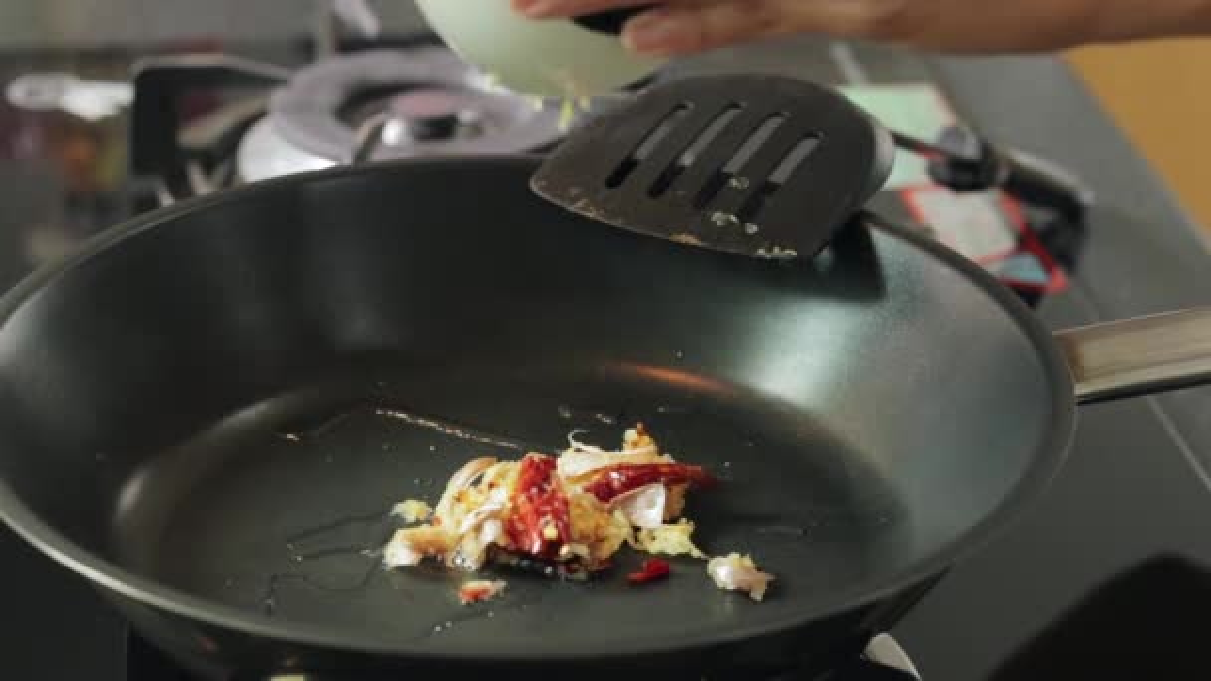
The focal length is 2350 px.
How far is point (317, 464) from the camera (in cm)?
61.7
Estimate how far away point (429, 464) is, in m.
0.618
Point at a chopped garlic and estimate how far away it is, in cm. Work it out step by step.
Pixel: (670, 540)
Opposite edges: (636, 538), (706, 554)
Size in pixels = √((706 − 636)² + (554 − 538)²) = 72 px
Actual size ≈ 1.8 cm
Distance from the camera = focal length × actual size ÷ size in pixels = 2350 × 1.8 ÷ 72 = 58.8 cm
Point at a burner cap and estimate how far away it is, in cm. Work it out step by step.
Pixel: (409, 108)
Opposite edges: (271, 100), (556, 118)
Size in pixels = √((556 − 271)² + (118 − 100)²) = 286 px
Actual size ≈ 9.2 cm
Distance from the camera = focal length × actual size ÷ size in pixels = 2350 × 9.2 ÷ 286 = 75.6 cm
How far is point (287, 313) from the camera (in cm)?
65.1
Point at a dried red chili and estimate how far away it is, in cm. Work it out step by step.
Pixel: (538, 508)
Opposite edges: (536, 454), (542, 556)
Size in pixels = √((542 − 536)² + (556 − 454)²) = 102 px
Actual size ≈ 2.5 cm
Distance from the camera = focal length × actual size ÷ size in pixels = 2350 × 2.5 ÷ 102 = 57.6 cm
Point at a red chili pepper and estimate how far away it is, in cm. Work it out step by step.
Pixel: (644, 476)
Opposite edges: (584, 486), (714, 476)
Size in pixels = √((714 − 584)² + (486 − 476)²) = 130 px
Actual size ≈ 3.3 cm
Distance from the camera = focal length × actual size ÷ size in pixels = 2350 × 3.3 ÷ 130 = 59.7 cm
